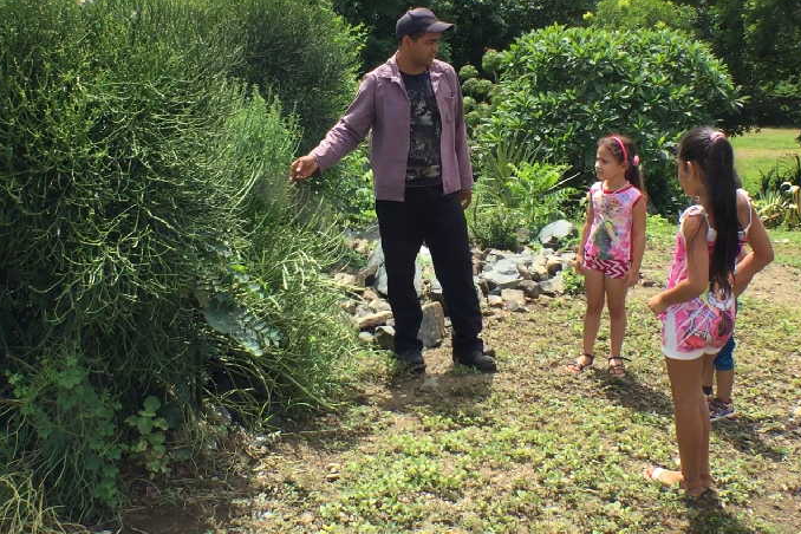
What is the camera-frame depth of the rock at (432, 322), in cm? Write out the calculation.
Opposite edges: (433, 301), (431, 348)
True size across the view ≈ 27.3 cm
Apparent size = √((433 − 431)² + (348 − 301)²) = 47 px
Focal length ≈ 870 px
Depth = focal length × true size / apparent size = 870 × 27.3 / 47 = 505.3 cm
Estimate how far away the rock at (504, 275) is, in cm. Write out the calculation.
Opposite edges: (480, 276), (522, 276)
True size across the view ≈ 29.1 cm
Apparent size = 522 − 480 = 42 px
Depth = focal length × true size / apparent size = 870 × 29.1 / 42 = 602.8 cm
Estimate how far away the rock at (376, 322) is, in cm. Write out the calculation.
Opposite edges: (356, 325), (392, 316)
True size across the view ≈ 21.1 cm
Apparent size = √((392 − 356)² + (325 − 316)²) = 37 px
Depth = focal length × true size / apparent size = 870 × 21.1 / 37 = 496.1 cm
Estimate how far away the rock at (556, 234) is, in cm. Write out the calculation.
Opposite edges: (538, 242), (573, 224)
True size across the view ≈ 31.9 cm
Apparent size = √((573 − 538)² + (242 − 224)²) = 39 px
Depth = focal length × true size / apparent size = 870 × 31.9 / 39 = 711.6 cm
